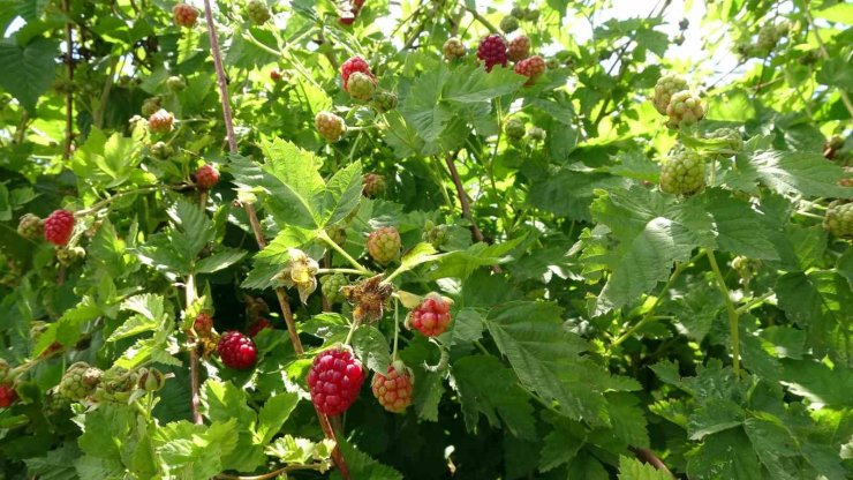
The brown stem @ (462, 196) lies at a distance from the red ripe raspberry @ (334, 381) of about 168 millimeters.
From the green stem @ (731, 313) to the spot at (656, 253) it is 71 millimeters.
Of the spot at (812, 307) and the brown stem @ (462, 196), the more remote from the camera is the brown stem @ (462, 196).
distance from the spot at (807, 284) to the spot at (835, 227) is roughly 27 millimeters
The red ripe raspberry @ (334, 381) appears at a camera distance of 411 millimeters.
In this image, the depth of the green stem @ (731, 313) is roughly 456 millimeters.
